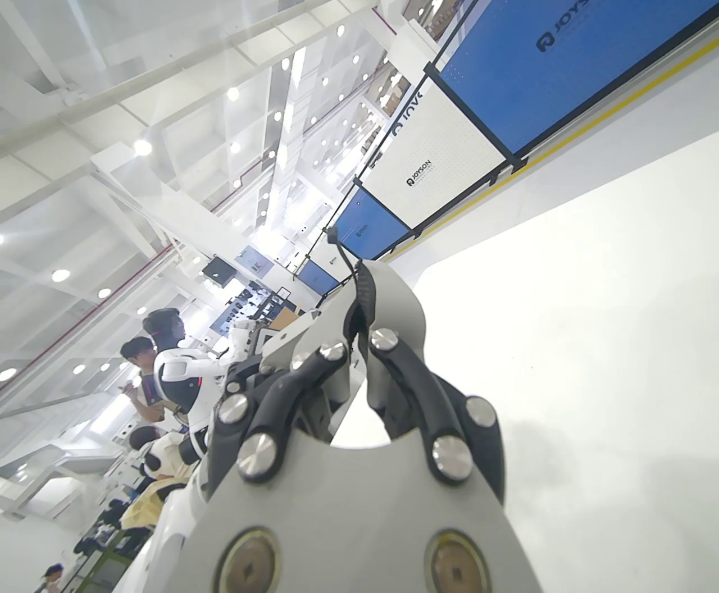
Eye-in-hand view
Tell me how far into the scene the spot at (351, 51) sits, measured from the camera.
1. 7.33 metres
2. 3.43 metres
1
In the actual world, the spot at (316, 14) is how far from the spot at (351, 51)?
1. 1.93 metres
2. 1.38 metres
2
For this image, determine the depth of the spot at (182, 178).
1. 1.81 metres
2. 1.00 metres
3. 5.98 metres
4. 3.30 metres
3
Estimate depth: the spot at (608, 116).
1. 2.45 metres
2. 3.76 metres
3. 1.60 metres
3
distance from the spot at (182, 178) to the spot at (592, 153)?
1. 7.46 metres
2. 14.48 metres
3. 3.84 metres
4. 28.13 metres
1
